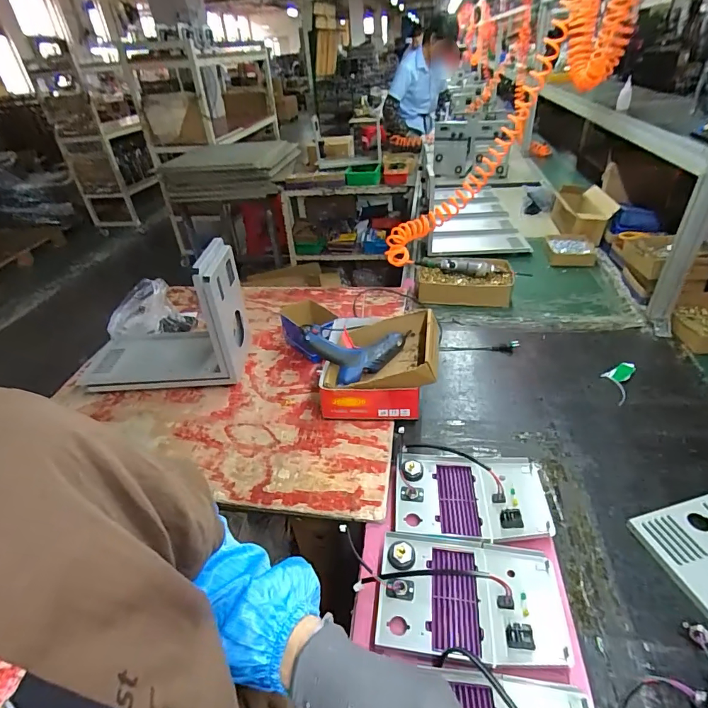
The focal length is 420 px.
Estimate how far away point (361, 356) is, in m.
0.83
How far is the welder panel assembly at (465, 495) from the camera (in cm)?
68.5
